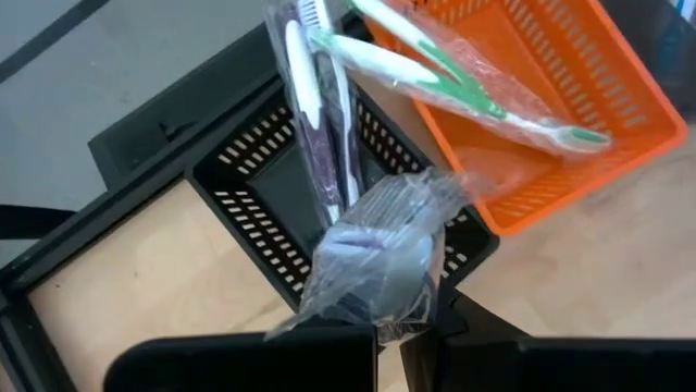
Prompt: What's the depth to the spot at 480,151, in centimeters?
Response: 24.1

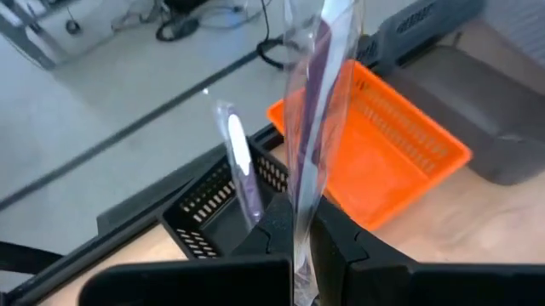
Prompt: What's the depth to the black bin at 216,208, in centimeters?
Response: 28.6

